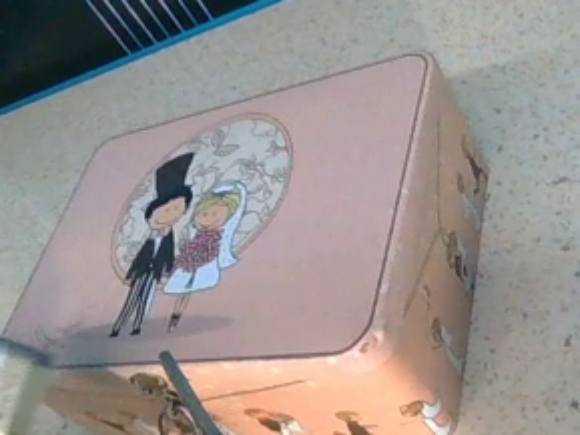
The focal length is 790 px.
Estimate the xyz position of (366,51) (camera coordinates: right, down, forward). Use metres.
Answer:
(0.056, -0.122, 0.585)

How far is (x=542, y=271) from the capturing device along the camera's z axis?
385 mm

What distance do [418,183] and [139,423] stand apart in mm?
205

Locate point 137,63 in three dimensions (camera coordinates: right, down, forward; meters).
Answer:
(-0.153, -0.154, 0.786)

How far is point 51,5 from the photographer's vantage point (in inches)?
32.04

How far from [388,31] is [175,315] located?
1.015 ft

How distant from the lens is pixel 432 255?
35.1 centimetres

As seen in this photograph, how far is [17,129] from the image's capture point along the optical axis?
850 mm

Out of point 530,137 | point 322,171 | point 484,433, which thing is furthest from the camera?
point 530,137

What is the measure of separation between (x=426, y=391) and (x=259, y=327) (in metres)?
0.075

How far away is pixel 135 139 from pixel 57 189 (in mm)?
243

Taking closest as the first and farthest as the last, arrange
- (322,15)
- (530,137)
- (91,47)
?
(530,137) < (322,15) < (91,47)

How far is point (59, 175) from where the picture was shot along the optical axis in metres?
0.727

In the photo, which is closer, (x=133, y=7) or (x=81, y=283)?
(x=81, y=283)

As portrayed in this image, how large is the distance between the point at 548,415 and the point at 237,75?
416 mm

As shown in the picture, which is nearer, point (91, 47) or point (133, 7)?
point (133, 7)

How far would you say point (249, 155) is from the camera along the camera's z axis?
42.1cm

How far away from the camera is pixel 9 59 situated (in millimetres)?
886

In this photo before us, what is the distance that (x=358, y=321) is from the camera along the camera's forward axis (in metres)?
0.310

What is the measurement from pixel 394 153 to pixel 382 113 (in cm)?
3.1

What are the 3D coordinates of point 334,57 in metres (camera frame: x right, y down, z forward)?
(0.033, -0.122, 0.604)

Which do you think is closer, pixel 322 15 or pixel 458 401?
pixel 458 401

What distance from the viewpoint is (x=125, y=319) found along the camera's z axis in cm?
39.1
